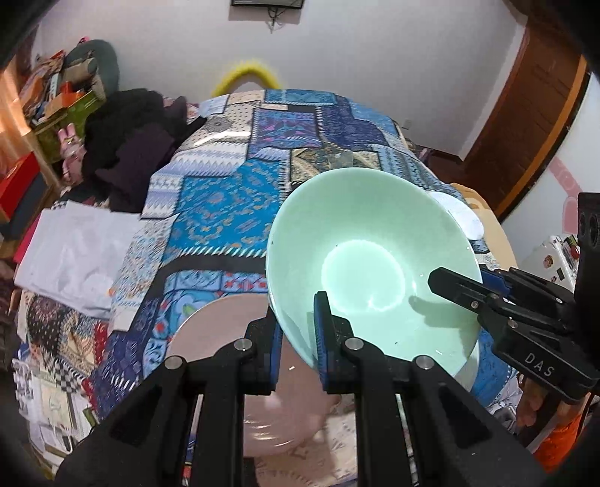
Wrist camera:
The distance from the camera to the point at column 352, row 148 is 57.4 cm.
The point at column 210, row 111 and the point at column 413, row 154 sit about 69.8 cm from each other.
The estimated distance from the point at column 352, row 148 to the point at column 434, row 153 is 189.9 cm.
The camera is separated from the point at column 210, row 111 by 65.5 cm.
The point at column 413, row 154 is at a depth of 65.6 cm.
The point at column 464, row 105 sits 141.3 cm from the camera.
